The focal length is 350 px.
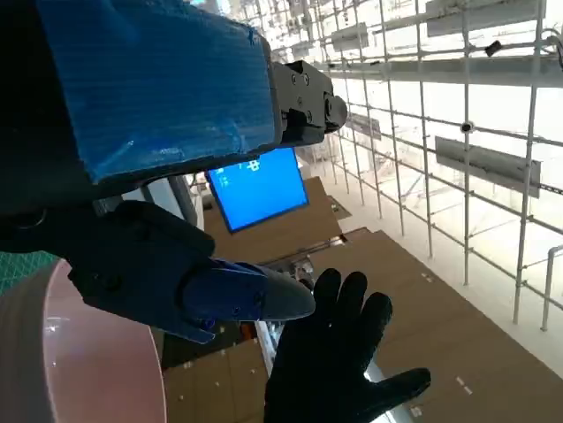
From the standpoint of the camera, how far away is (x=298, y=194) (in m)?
1.42

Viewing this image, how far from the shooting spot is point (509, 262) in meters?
3.08

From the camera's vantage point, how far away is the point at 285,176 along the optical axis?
54.32 inches

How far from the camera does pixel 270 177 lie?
135.7 centimetres

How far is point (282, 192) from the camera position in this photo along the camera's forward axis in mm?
1392

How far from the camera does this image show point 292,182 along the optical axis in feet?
4.59

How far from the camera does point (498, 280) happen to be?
3.21 m
